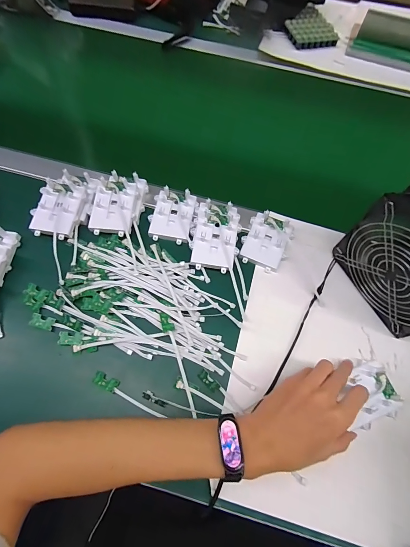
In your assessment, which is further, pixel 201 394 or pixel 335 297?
pixel 335 297

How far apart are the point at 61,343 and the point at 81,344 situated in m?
0.025

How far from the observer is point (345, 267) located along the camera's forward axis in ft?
1.386

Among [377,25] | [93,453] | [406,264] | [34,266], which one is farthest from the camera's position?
[377,25]

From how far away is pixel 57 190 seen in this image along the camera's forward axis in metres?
0.428

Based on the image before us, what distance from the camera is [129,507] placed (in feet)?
1.618

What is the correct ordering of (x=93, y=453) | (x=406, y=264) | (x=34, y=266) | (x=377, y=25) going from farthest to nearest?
1. (x=377, y=25)
2. (x=34, y=266)
3. (x=406, y=264)
4. (x=93, y=453)

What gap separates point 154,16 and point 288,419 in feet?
2.769

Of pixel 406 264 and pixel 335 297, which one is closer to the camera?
pixel 406 264

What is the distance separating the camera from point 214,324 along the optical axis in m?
0.386

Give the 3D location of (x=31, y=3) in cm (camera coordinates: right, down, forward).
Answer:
(-37.9, -59.0, 62.6)

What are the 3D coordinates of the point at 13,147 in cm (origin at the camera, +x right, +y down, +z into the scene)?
(-44.1, -29.0, 66.1)

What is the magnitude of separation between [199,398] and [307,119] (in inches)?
26.76

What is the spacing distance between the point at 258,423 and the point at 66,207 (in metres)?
0.379

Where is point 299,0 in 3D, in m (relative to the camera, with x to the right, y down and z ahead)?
(0.223, -0.647, 0.679)

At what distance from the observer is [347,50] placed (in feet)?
2.166

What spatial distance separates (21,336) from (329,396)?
0.372 meters

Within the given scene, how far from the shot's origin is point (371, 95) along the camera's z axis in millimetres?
632

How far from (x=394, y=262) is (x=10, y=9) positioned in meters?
0.945

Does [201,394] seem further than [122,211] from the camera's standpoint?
No

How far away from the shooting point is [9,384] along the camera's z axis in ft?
1.134

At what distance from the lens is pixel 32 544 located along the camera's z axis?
1.987 ft

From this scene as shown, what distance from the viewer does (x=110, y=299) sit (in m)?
0.383
